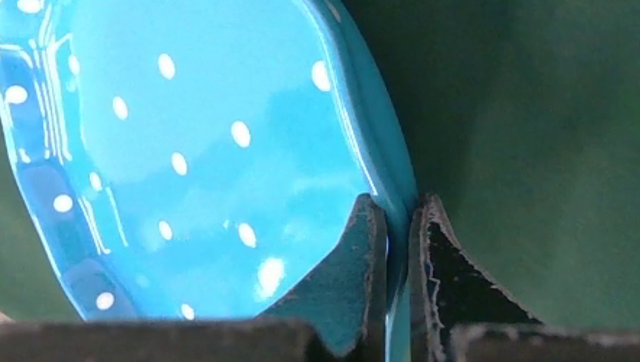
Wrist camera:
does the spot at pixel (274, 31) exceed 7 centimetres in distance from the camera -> Yes.
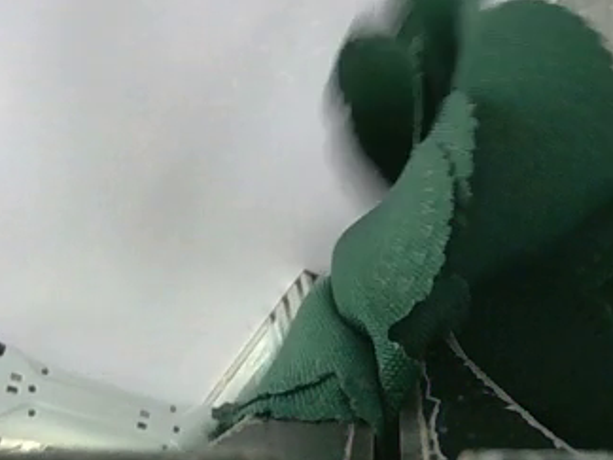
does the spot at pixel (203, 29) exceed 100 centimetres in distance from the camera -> No.
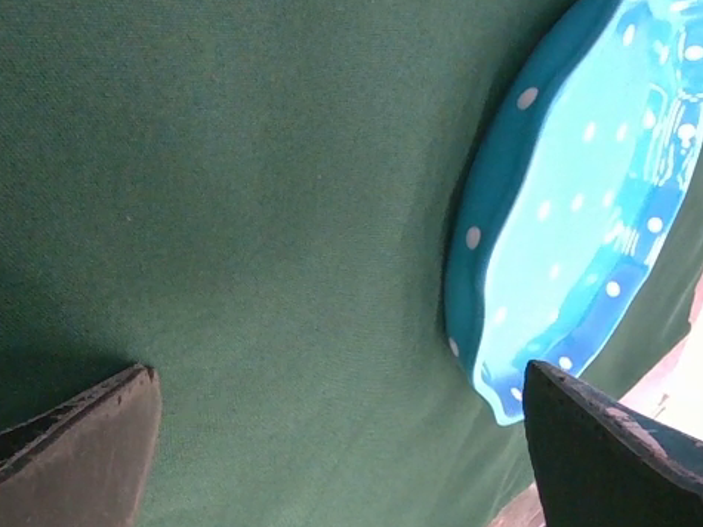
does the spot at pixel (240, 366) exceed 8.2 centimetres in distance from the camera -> Yes.
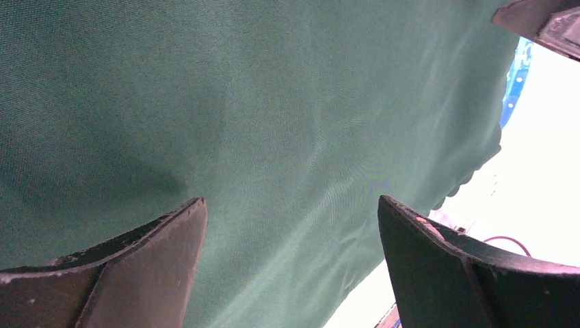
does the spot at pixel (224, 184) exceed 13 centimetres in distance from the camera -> Yes.
